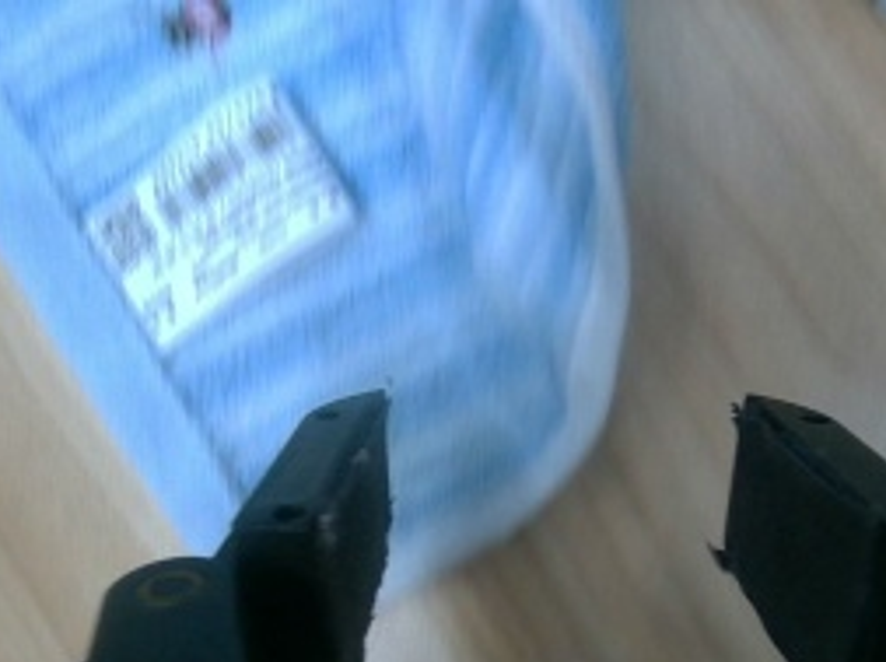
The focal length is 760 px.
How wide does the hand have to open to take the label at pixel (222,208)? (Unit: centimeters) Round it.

I'd estimate 3 centimeters.

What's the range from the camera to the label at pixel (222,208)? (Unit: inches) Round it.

It's roughly 5 inches from the lens.

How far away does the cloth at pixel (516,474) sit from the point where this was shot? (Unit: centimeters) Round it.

13 centimeters, roughly.

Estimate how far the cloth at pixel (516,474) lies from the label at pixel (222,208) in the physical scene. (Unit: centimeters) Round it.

I get 7 centimeters.

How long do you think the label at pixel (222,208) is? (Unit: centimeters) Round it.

Best guess, 4 centimeters.

